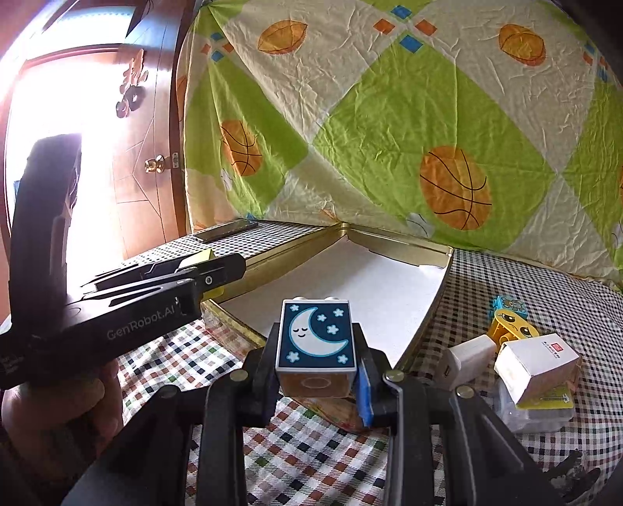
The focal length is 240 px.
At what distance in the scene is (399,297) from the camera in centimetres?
27.2

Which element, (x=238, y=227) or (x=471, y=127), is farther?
(x=238, y=227)

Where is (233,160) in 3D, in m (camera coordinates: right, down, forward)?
(-0.210, -0.278, 0.553)

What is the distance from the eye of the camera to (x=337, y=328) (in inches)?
3.89

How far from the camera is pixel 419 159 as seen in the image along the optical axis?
0.388 m

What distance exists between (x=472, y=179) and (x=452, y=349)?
1.188 ft

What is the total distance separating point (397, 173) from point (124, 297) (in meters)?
0.462

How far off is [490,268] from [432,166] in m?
0.218

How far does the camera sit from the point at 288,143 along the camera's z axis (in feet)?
1.654

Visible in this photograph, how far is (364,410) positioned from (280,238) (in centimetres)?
44.9

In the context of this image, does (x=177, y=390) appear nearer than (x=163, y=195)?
Yes

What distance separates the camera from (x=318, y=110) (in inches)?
16.81

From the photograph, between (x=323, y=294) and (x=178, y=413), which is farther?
(x=323, y=294)

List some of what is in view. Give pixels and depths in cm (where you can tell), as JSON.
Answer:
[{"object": "white plug", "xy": [469, 356], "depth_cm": 13.9}, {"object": "tray", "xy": [436, 296], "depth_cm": 19.1}, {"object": "yellow face block", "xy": [514, 331], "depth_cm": 16.1}, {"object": "white carton", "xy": [537, 364]}]

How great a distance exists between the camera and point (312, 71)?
1.278 ft

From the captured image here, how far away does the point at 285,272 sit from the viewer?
32.3cm

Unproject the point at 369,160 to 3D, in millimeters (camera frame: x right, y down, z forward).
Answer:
(110, -213, 435)

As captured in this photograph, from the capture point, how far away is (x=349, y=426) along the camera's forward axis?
12.8cm
